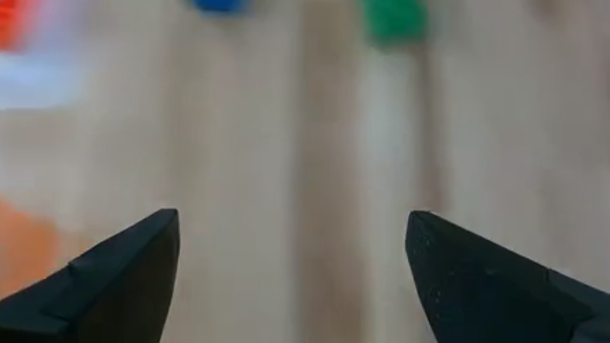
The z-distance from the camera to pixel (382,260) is two hundred fifty millimetres.
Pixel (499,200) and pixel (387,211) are fifty-nine millimetres apart.
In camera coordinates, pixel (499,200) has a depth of two hundred fifty-three millimetres.
